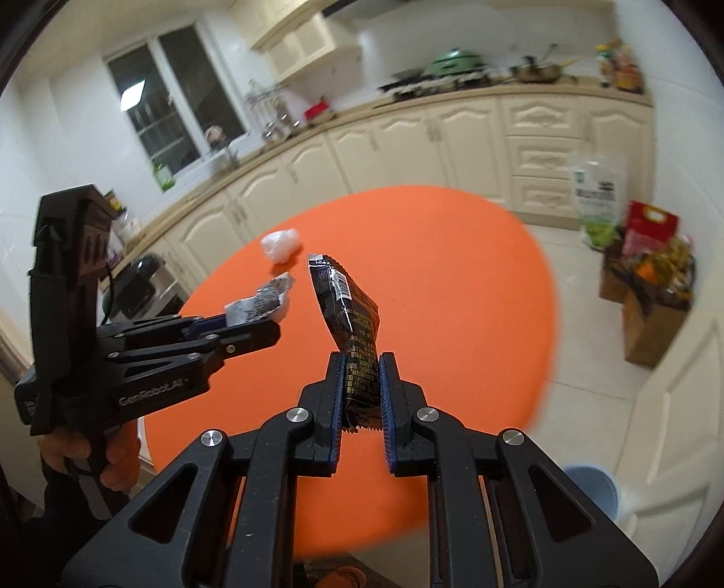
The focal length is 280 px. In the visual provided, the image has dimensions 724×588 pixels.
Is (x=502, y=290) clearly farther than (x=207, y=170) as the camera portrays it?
No

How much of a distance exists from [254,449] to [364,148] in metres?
1.855

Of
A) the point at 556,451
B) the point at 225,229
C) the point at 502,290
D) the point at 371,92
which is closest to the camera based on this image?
the point at 502,290

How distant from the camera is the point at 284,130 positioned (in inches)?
79.03

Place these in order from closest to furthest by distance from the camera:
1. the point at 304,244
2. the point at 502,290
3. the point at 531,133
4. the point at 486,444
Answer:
the point at 486,444 → the point at 502,290 → the point at 304,244 → the point at 531,133

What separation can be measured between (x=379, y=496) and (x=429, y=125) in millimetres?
1594

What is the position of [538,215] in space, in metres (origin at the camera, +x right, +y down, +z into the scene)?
(0.988, -0.411, 1.257)

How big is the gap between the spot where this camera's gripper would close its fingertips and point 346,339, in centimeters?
1.8

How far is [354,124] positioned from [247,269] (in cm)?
151.6

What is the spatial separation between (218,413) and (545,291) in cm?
31.3

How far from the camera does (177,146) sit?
154.7 centimetres

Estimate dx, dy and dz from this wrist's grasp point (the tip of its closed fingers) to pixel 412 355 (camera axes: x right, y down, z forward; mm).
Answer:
(39, 12, 71)

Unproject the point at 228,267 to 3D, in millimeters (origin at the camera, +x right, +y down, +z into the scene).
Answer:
(-252, -43, 496)

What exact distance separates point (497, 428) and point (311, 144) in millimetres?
1898

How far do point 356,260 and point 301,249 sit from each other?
0.396 feet

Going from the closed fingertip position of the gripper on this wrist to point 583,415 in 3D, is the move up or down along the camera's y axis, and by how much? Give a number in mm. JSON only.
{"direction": "down", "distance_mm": 353}

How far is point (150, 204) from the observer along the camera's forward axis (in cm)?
143.0

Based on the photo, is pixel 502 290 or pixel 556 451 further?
pixel 556 451

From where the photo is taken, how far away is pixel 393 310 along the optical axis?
24.3 cm

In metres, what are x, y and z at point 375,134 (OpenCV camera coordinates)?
(0.105, -0.965, 1.524)

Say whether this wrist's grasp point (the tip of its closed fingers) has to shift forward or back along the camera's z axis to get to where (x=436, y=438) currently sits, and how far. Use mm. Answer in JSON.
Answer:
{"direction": "back", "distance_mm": 60}

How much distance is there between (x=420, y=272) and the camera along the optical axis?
0.885 feet

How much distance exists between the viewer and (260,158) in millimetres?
1423

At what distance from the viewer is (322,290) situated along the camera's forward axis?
131 millimetres

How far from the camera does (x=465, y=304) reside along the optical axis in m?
0.217

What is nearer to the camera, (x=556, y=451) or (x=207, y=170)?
(x=556, y=451)

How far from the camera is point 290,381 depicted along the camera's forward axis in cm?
22.4
